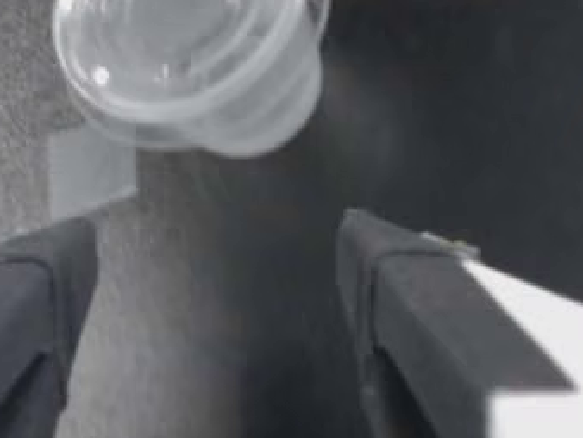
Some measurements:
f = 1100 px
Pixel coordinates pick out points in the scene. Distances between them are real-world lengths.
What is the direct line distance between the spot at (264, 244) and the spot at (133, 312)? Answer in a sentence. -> I'd say 0.026 m.
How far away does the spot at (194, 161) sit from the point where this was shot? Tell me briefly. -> 0.196 m or so.
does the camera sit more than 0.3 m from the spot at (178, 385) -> No.
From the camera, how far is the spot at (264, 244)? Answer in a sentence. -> Its depth is about 0.185 m.
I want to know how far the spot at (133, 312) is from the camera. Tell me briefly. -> Approximately 0.188 m.
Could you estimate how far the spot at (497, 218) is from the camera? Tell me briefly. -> 0.174 m.
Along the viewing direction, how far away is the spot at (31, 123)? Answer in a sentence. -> I'd estimate 0.210 m.
